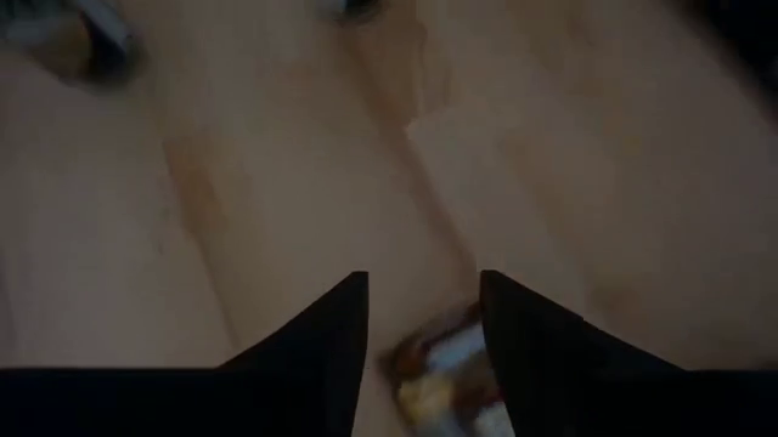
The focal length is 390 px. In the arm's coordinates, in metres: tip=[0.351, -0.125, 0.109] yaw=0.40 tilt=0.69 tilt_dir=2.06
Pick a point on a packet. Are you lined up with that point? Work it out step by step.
Packet: at (444, 363)
Spot straight below the gripper: (427, 323)
Offset right in the picture: about 0.008 m
Offset up in the picture: about -0.020 m
Picture right, in the arm's axes = (cos(yaw), sin(yaw)) = (cos(0.40), sin(0.40)) = (0.921, 0.389)
Picture up, in the arm's axes = (-sin(yaw), cos(yaw)) = (-0.389, 0.921)
Move = offset right * picture right + offset up * picture up = 0.008 * (0.921, 0.389) + (-0.020) * (-0.389, 0.921) = (0.015, -0.015) m
New position = tip + move = (0.351, -0.125) + (0.015, -0.015) = (0.366, -0.140) m
Distance to move = sqrt(0.015^2 + (-0.015)^2) = 0.021 m
Lined up (within 0.02 m)? 0.021 >= 0.02, so no
